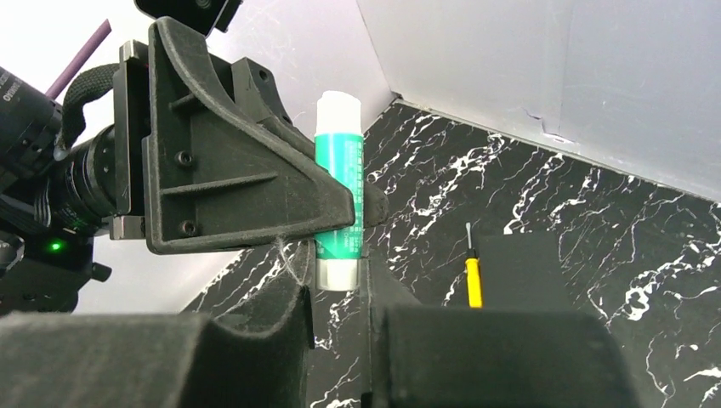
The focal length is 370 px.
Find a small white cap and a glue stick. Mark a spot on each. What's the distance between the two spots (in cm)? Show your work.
Small white cap: at (337, 271), depth ≈ 13.5 cm
Glue stick: at (338, 135), depth ≈ 13.8 cm
Offset across the image ≈ 5.0 cm
Depth offset = 13.8 - 13.5 = 0.3 cm
Distance = sqrt(offset across the image^2 + depth offset^2) = sqrt(5.0^2 + 0.3^2) = 5.0 cm
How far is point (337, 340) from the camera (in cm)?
54.0
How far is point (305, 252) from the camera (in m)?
0.13
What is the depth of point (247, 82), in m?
0.19
